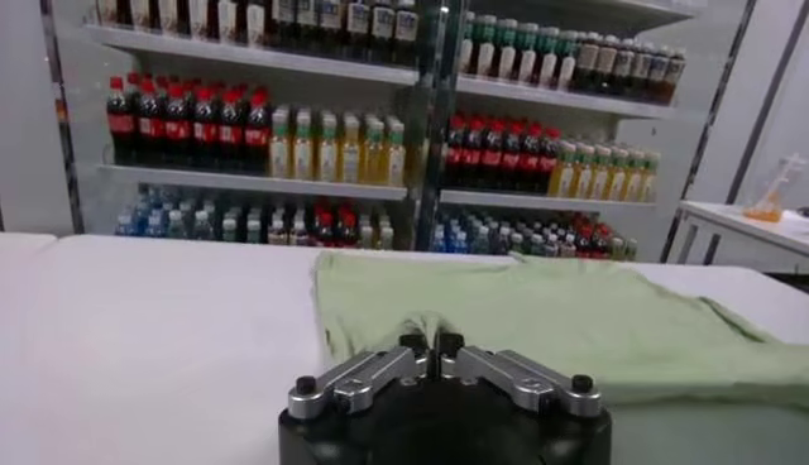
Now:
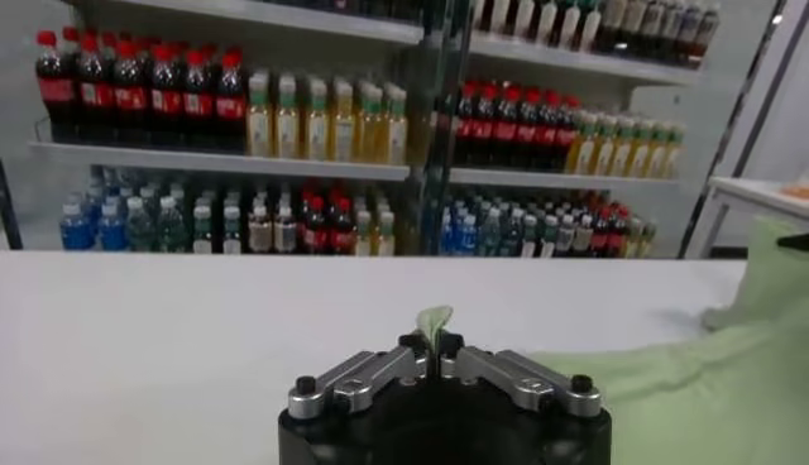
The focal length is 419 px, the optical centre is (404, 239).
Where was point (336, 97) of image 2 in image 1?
[345, 129]
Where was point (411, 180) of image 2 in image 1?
[408, 199]
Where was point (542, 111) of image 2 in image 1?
[526, 141]
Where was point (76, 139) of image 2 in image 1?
[133, 162]
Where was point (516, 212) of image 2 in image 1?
[503, 230]
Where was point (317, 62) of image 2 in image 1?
[331, 100]
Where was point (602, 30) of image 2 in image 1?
[577, 72]
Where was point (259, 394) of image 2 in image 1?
[265, 314]
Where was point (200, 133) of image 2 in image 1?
[231, 158]
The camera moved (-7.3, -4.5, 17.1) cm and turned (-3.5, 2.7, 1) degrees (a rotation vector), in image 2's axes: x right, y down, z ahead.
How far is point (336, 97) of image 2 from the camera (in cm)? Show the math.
Same point in image 1: (345, 129)
Lens distortion: small
With the camera's turn undone = (345, 129) rotated by (3.5, -2.7, -1) degrees = (321, 101)
Disparity in x = 321 − 336 = -15 px
Pixels from centre = 321 − 404 = -83 px
Depth = (focal length × move right − pixels from centre × move ahead) ÷ disparity = (419 × (-7.3) − (-83) × 17.1) ÷ (-15) = (-3058.7 − (-1419.3)) ÷ (-15) = -1639.4 ÷ (-15) = 109.3 cm
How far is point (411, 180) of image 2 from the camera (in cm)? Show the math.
Same point in image 1: (408, 199)
Lens distortion: small
With the camera's turn undone = (408, 199) rotated by (3.5, -2.7, -1) degrees = (387, 173)
Disparity in x = 387 − 411 = -24 px
Pixels from centre = 387 − 404 = -17 px
Depth = (focal length × move right − pixels from centre × move ahead) ÷ disparity = (419 × (-7.3) − (-17) × 17.1) ÷ (-24) = (-3058.7 − (-290.7)) ÷ (-24) = -2768 ÷ (-24) = 115.3 cm
